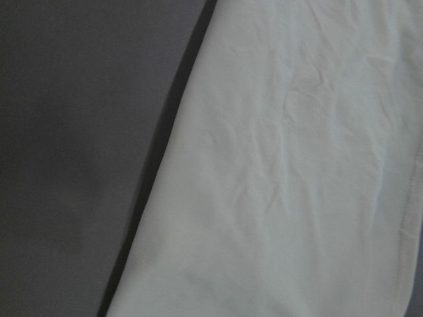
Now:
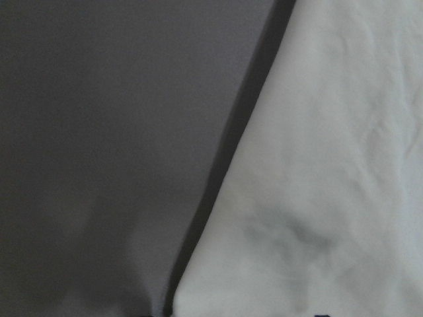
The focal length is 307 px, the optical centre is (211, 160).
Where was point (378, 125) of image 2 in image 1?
[243, 193]
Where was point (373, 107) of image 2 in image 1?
[238, 180]
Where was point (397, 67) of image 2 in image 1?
[256, 149]
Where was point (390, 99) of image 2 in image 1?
[251, 173]
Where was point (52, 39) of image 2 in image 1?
out of view
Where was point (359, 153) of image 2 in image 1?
[229, 215]
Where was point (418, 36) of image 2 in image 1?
[271, 124]
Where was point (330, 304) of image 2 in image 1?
out of view
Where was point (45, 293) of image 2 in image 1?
out of view
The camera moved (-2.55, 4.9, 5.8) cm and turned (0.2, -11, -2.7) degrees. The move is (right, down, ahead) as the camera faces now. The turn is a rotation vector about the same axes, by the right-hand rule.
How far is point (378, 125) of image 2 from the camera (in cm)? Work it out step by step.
Match in image 1: (243, 193)
Lens distortion: small
Without the rotation = (243, 193) rotated by (-0.2, 11, 2.7) degrees = (303, 198)
Disparity in x = 303 − 378 = -75 px
Pixels from centre = 303 − 211 = 92 px
Depth = (focal length × move right − pixels from centre × move ahead) ÷ disparity = (307 × (-2.55) − 92 × 5.8) ÷ (-75) = (-782.85 − 533.6) ÷ (-75) = -1316.45 ÷ (-75) = 17.6 cm
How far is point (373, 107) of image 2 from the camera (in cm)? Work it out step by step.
Match in image 1: (238, 180)
Lens distortion: small
Without the rotation = (238, 180) rotated by (-0.2, 11, 2.7) degrees = (298, 185)
Disparity in y = 185 − 107 = 78 px
Pixels from centre = 185 − 160 = 25 px
Depth = (focal length × move down − pixels from centre × move ahead) ÷ disparity = (307 × 4.9 − 25 × 5.8) ÷ 78 = (1504.3 − 145) ÷ 78 = 1359.3 ÷ 78 = 17.4 cm
